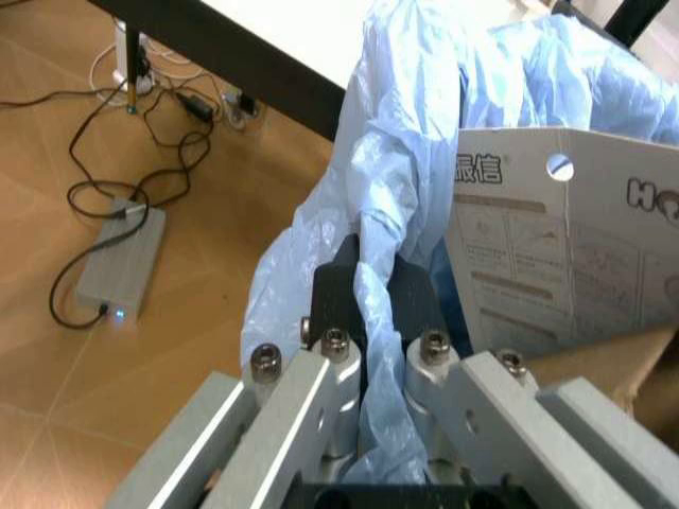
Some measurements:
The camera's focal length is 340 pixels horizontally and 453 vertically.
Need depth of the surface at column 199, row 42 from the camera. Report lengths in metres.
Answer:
0.250 metres.
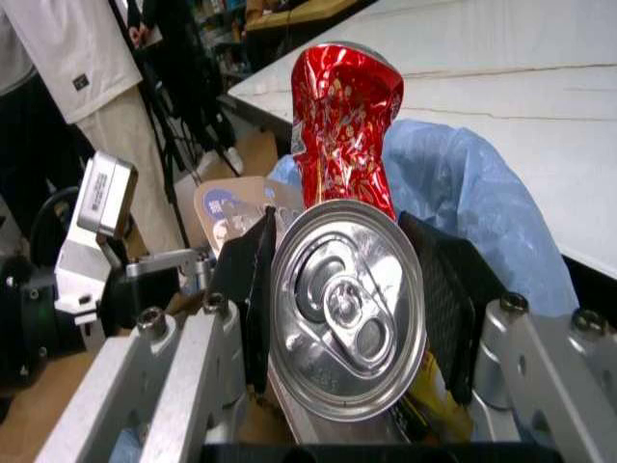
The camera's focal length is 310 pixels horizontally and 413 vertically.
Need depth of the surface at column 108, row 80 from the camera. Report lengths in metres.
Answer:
0.969 metres.
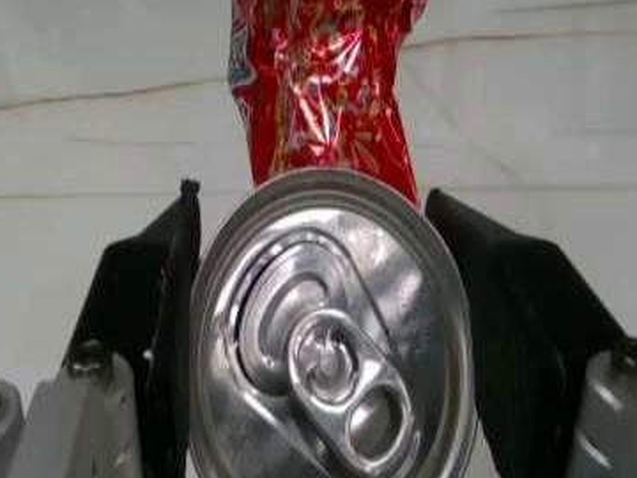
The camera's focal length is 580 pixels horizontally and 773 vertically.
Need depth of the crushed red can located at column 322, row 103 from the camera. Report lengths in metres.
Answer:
0.146 metres.
